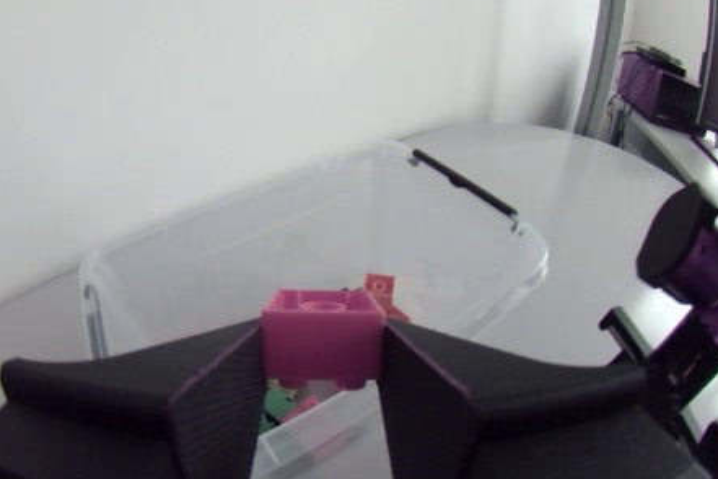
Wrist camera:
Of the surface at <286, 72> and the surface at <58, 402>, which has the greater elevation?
surface at <58, 402>
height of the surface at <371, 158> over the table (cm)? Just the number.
17
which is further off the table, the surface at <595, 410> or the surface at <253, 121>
surface at <595, 410>
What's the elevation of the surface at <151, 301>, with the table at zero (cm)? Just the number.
12
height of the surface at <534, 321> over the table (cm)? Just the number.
0
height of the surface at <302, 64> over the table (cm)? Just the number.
19
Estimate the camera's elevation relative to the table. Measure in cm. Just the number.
33
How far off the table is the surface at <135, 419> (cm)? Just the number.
29
